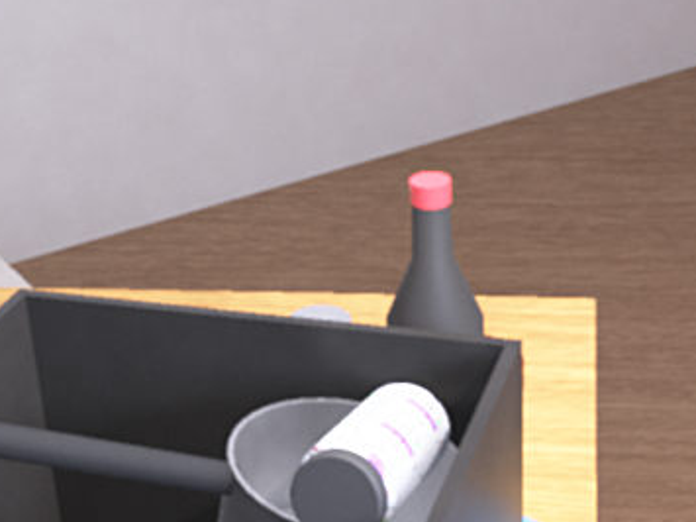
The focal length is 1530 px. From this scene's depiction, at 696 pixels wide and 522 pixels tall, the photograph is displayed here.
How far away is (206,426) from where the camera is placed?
3.890 feet

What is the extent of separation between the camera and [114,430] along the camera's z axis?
1.216 m

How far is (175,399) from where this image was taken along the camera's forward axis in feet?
3.883

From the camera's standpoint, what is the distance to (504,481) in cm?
105.9

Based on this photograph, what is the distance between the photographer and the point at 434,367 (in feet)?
3.607

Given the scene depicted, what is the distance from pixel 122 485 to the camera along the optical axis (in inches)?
48.75

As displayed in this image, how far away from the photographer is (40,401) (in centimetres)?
122.4

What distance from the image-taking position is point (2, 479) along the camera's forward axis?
1178 millimetres

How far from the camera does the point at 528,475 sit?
1.318m
